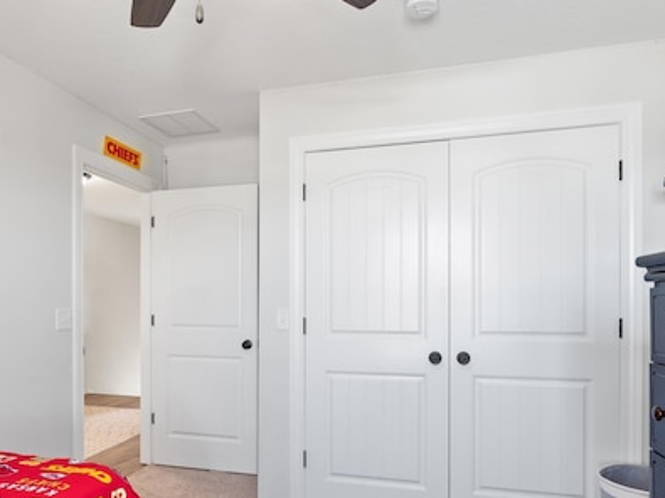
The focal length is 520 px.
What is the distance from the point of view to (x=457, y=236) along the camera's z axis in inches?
109

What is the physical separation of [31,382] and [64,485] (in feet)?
4.19

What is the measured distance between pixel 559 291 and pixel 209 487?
2.38 m

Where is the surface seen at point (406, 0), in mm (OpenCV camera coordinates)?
(276, -974, 2182)

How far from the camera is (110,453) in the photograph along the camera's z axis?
12.4ft

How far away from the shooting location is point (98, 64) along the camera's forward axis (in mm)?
2576

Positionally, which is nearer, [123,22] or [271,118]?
[123,22]

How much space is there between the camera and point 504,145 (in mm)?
2763

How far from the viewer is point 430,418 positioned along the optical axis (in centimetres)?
271

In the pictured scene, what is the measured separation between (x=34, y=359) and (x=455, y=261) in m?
2.22

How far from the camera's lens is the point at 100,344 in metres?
6.30

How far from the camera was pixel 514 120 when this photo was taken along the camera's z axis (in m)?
2.75

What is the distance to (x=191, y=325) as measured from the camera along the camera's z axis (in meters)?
3.62

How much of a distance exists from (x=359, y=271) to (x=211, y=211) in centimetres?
138

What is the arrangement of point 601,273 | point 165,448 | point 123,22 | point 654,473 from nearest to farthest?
point 654,473 < point 123,22 < point 601,273 < point 165,448

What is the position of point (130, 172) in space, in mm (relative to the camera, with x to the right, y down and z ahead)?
(-1409, -528, 3479)

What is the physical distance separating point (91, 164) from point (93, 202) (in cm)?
280

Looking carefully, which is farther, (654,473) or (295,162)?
(295,162)

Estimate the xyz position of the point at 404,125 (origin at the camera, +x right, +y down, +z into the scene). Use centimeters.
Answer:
(36, -64, 286)

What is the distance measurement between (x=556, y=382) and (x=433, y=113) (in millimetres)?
1488

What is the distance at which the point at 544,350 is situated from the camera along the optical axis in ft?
8.67

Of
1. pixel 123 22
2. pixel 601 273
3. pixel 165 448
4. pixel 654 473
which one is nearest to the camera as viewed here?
pixel 654 473

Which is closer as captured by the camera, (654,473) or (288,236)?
(654,473)
